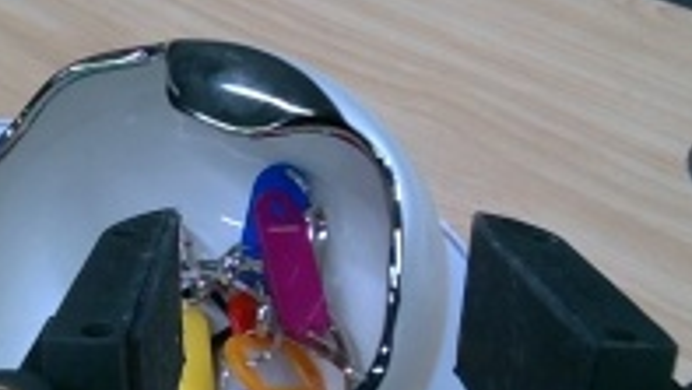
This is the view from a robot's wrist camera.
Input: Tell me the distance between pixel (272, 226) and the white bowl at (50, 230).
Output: Measured in 3D, the distance from pixel (272, 226) to the white bowl at (50, 230) is 0.072 meters.
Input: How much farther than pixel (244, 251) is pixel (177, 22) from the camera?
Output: In this image, pixel (177, 22) is behind pixel (244, 251) by roughly 0.150 meters.
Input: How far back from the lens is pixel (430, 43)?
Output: Pixel (430, 43) is at a depth of 0.372 meters.
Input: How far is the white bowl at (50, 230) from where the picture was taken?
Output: Seen from the camera, the white bowl at (50, 230) lies at a depth of 0.234 meters.
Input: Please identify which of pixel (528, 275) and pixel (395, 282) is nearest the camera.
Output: Weighing pixel (528, 275) against pixel (395, 282) for camera distance, the nearer is pixel (528, 275).
